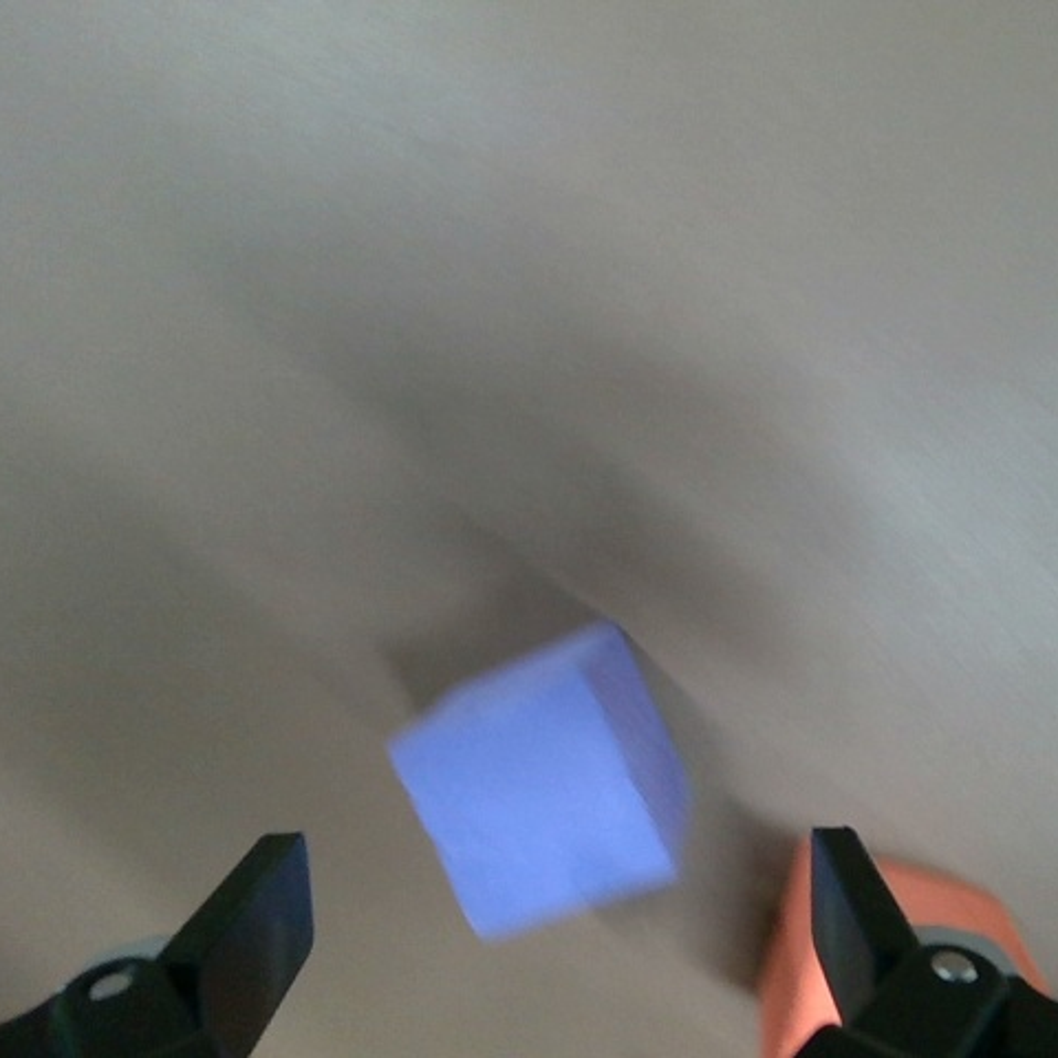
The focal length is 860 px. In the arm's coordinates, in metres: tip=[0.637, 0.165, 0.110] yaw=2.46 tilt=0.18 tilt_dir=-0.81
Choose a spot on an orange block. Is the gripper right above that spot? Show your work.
Orange block: at (796, 984)
Spot straight below the gripper: (614, 743)
Gap right in the picture ≈ 0.047 m
Gap up in the picture ≈ -0.071 m
Picture right, in the arm's axes = (cos(yaw), sin(yaw)) = (cos(2.46), sin(2.46)) = (-0.777, 0.630)
Picture up, in the arm's axes = (-sin(yaw), cos(yaw)) = (-0.630, -0.777)
Move = gap right × picture right + gap up × picture up = 0.047 × (-0.777, 0.630) + (-0.071) × (-0.630, -0.777) = (0.008, 0.085) m
New position = tip + move = (0.637, 0.165) + (0.008, 0.085) = (0.645, 0.250) m
Length of the move = √(0.008² + 0.085²) = 0.085 m
Lined up (within 0.02 m)? 0.085 ≥ 0.02, so no
